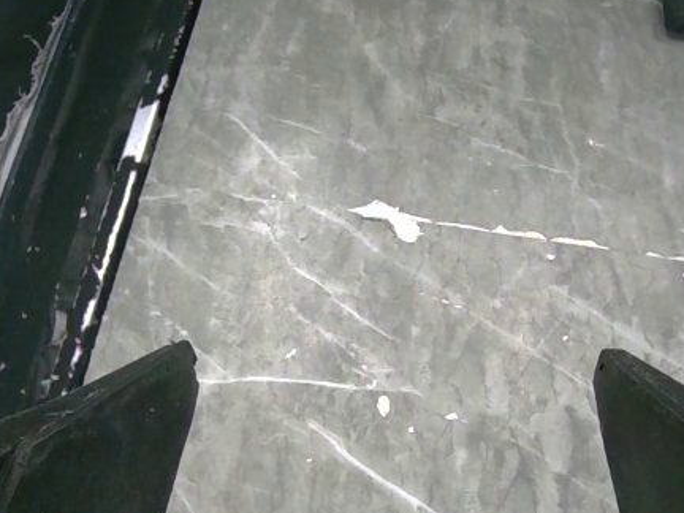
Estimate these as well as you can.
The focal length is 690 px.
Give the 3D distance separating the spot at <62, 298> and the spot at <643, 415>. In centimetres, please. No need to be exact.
roughly 28 cm
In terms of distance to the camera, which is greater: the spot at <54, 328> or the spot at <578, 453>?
the spot at <54, 328>
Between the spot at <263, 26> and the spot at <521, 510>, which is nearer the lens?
the spot at <521, 510>
